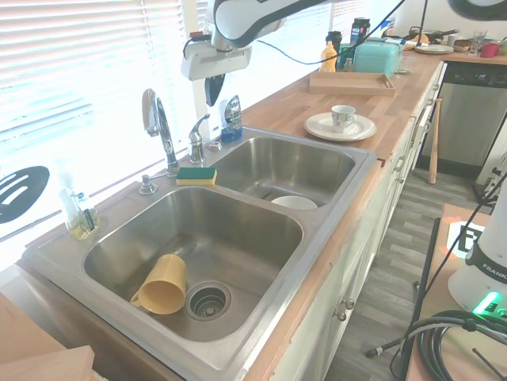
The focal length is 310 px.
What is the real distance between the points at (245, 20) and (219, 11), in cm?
5.1
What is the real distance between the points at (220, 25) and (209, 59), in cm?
16.4
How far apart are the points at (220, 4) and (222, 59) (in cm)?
20.2
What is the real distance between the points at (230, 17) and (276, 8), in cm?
8.5
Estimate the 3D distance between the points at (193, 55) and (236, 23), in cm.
16.7
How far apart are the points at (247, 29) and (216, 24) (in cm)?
6.3
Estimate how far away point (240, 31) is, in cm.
57.3
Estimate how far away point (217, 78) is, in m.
0.806
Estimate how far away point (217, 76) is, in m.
0.798
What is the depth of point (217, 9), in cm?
57.0
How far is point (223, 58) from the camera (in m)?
0.765
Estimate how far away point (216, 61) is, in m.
0.754
